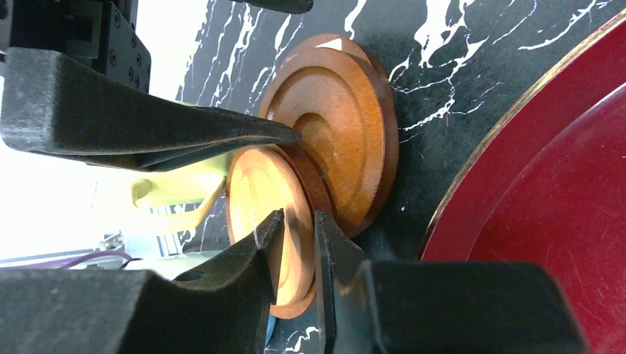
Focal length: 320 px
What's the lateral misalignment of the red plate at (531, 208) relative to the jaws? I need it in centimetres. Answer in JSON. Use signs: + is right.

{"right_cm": 8.8}

